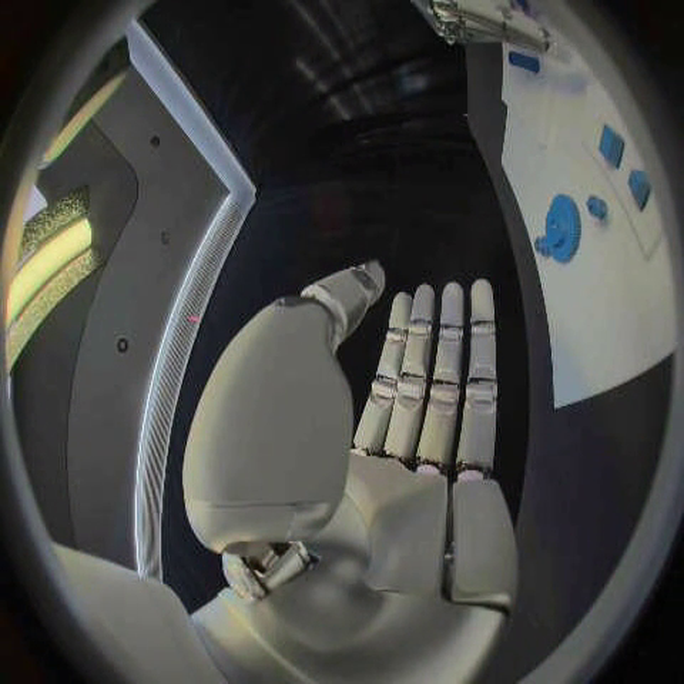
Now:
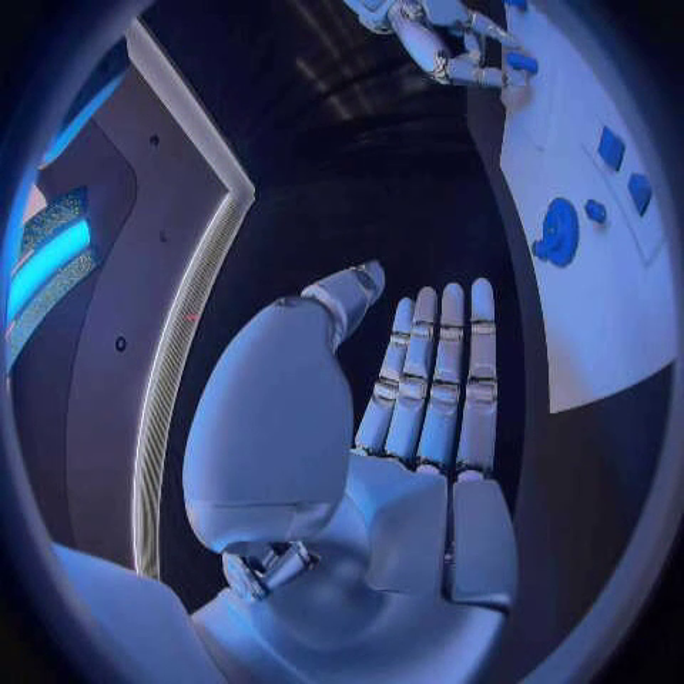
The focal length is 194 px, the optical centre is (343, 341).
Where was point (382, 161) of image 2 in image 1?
[382, 161]
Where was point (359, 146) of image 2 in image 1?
[359, 146]
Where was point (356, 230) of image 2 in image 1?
[357, 230]
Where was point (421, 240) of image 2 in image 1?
[421, 239]
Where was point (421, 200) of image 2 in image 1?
[421, 199]
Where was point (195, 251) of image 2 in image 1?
[196, 252]
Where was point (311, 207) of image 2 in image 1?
[311, 207]
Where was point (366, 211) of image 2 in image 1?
[367, 211]
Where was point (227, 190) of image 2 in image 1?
[228, 190]
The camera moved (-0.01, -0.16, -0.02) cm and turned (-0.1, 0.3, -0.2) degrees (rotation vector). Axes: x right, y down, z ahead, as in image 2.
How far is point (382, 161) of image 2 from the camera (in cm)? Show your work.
Match in image 1: (382, 161)
Lens distortion: too large to triangulate
Depth by eye ≈ 90.6 cm
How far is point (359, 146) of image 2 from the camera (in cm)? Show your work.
Match in image 1: (359, 146)
Lens distortion: small
Without the rotation = (359, 146) rotated by (0.1, -0.3, 0.2) degrees = (359, 145)
Shift in y = 145 - 146 = -1 px, too small to triangulate
Depth by eye ≈ 101.6 cm
